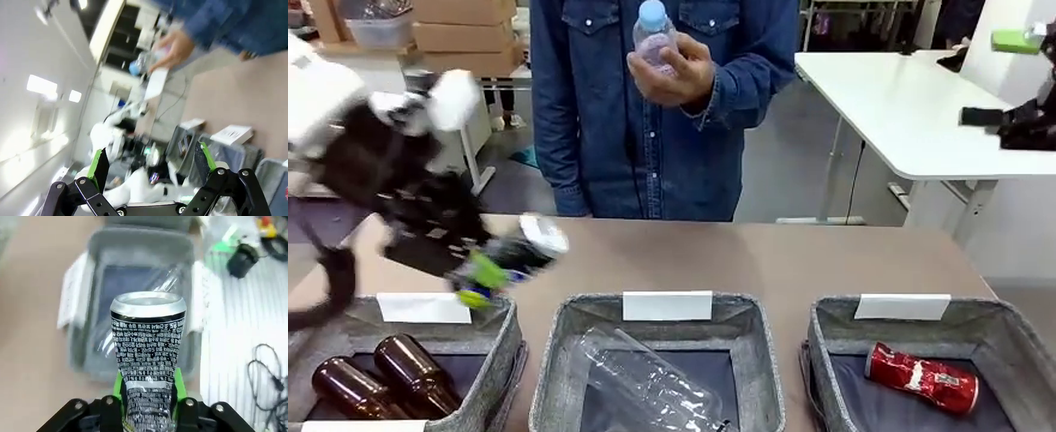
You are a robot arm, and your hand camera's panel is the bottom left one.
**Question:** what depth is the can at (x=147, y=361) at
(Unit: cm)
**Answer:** Approx. 11.7 centimeters

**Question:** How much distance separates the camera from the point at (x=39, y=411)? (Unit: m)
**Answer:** Approx. 0.372 meters

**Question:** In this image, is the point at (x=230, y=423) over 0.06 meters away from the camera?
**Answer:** Yes

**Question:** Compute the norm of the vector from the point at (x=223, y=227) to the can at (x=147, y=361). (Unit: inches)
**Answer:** Approx. 25.8 inches

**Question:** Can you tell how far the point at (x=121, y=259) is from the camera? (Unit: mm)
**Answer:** Approx. 454 millimeters

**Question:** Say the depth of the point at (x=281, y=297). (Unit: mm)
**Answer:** Approx. 606 millimeters

